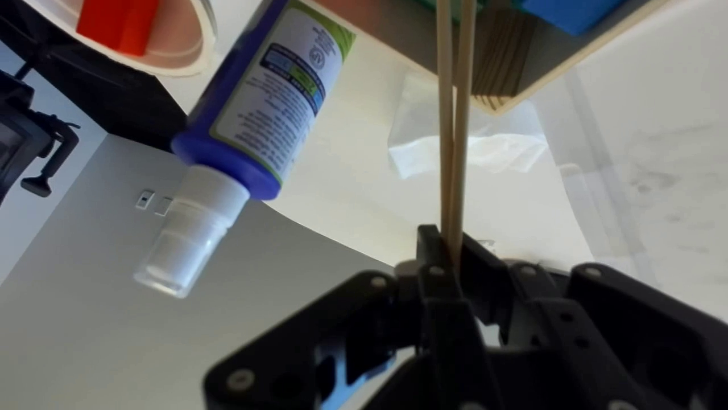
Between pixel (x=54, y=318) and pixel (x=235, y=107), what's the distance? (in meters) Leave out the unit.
3.29

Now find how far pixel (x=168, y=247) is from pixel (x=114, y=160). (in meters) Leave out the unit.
3.47

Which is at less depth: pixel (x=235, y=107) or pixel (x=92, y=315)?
pixel (x=235, y=107)

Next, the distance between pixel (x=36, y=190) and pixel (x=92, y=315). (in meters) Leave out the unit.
1.18

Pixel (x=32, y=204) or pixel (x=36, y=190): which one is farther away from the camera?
pixel (x=32, y=204)

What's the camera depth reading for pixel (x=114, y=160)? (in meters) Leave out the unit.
3.11

